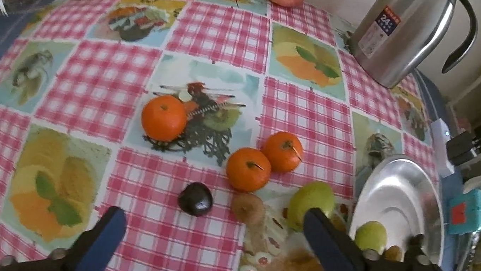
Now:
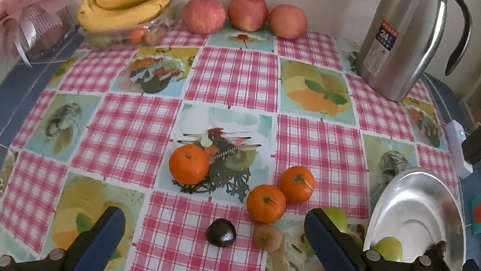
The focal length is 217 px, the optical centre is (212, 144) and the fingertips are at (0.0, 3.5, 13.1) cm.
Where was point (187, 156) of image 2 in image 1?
[162, 109]
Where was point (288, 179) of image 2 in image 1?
[273, 145]
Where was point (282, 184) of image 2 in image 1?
[267, 150]
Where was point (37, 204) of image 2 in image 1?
out of view
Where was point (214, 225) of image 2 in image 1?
[188, 189]
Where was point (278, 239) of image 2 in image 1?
[259, 211]
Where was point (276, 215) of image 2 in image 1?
[259, 184]
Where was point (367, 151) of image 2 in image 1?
[355, 130]
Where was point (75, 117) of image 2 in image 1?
[45, 65]
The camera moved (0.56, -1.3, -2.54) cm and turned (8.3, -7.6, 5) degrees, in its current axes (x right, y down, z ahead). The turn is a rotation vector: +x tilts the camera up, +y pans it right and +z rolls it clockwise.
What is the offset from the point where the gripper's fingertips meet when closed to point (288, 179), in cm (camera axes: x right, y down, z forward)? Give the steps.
Same point in image 1: (273, 145)
Lens distortion: too large to triangulate
Estimated depth ≈ 19.5 cm
Right of the camera ≈ 7.1 cm
Down from the camera ≈ 3.3 cm
From the fingertips = (right, down, depth) - fingertips = (7.1, 3.3, 19.5) - (0.0, 3.5, 13.1) = (7.1, -0.2, 6.4) cm
Between the fingers? no
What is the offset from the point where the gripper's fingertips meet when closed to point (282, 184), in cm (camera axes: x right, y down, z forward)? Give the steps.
Same point in image 1: (267, 150)
Lens distortion: too large to triangulate
Estimated depth ≈ 19.9 cm
Right of the camera ≈ 6.7 cm
Down from the camera ≈ 3.9 cm
From the fingertips = (right, down, depth) - fingertips = (6.7, 3.9, 19.9) - (0.0, 3.5, 13.1) = (6.7, 0.4, 6.8) cm
Between the fingers? no
